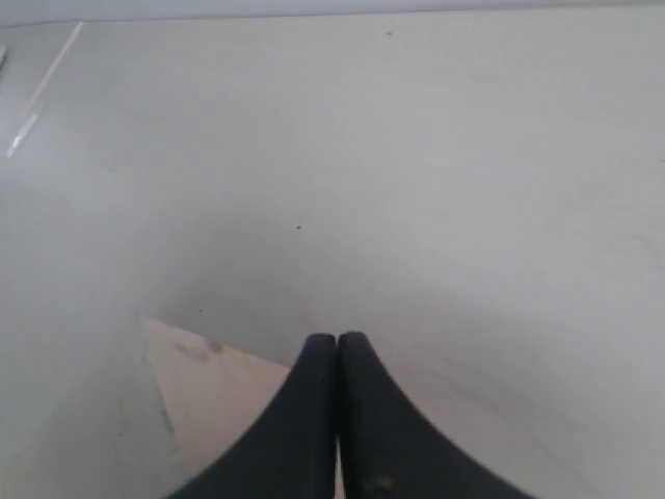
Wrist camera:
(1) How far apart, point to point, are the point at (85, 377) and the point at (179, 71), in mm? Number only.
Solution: 250
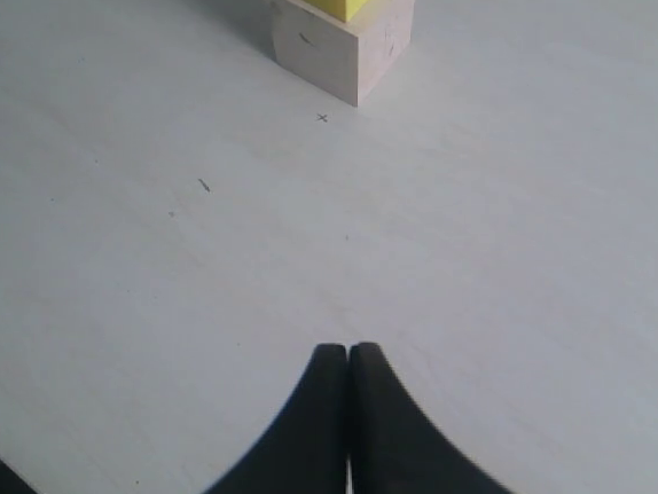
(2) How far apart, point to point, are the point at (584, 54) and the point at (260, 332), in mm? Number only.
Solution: 343
